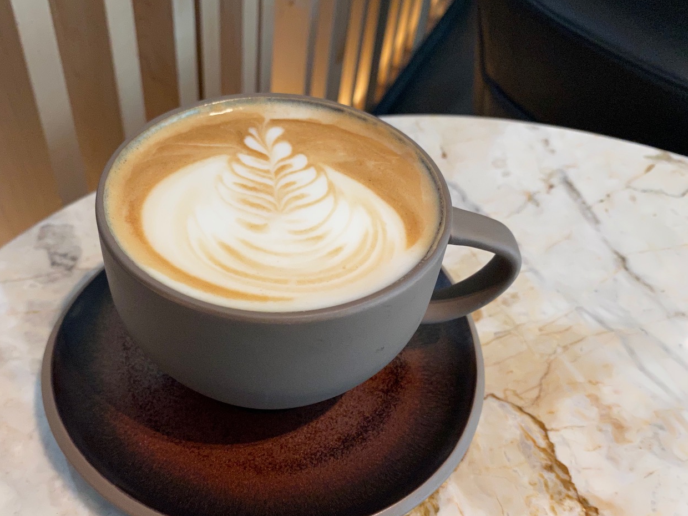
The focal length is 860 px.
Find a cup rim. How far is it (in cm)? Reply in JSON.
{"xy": [280, 315], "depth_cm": 23.7}
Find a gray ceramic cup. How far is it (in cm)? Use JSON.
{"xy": [312, 334], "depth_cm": 24.1}
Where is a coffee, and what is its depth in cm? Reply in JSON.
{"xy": [273, 205], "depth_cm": 28.3}
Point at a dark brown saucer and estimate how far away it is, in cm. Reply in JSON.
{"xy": [254, 446], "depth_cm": 28.5}
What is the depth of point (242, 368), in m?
0.251
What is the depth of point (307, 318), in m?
0.237
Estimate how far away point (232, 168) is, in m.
0.295
